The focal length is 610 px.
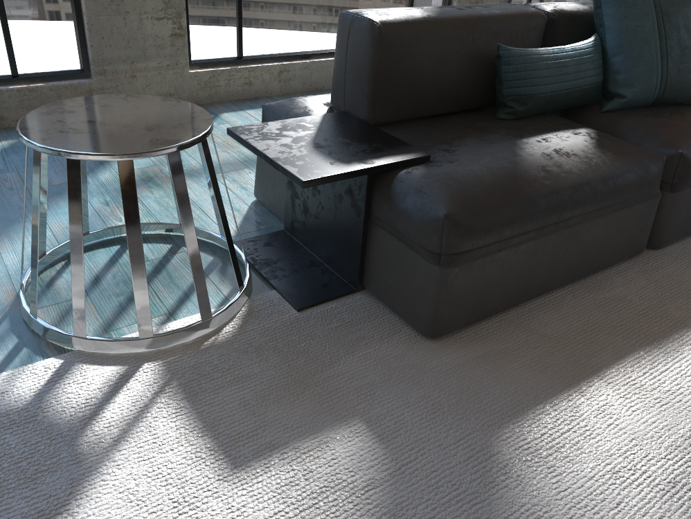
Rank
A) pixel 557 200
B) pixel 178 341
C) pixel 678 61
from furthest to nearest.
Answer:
1. pixel 678 61
2. pixel 557 200
3. pixel 178 341

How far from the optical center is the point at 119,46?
9.30 ft

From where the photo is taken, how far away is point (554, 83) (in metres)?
2.05

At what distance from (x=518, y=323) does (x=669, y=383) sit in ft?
1.29

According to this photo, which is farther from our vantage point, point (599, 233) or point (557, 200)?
point (599, 233)

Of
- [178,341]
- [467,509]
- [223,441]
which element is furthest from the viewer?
[178,341]

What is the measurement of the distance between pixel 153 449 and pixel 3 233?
1084 mm

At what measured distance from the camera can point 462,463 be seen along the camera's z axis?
1.25 metres

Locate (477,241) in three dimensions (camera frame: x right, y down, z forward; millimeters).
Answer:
(325, -44, 1514)

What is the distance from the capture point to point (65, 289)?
1.70m

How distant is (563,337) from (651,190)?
612 millimetres

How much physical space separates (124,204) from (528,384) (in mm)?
1031

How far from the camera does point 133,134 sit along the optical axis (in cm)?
142

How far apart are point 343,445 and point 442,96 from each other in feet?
4.00

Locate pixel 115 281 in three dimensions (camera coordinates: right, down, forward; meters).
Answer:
(-0.65, 0.06, 1.75)

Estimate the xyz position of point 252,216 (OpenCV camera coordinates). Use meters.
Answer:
(-0.33, -0.15, 2.15)

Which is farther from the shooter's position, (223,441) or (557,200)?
(557,200)

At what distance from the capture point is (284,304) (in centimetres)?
170

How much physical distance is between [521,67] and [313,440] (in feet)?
4.50

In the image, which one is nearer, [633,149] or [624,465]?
[624,465]

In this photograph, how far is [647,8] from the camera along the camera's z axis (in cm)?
217

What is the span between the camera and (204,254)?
6.25ft

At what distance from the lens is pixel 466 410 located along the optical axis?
4.56 ft
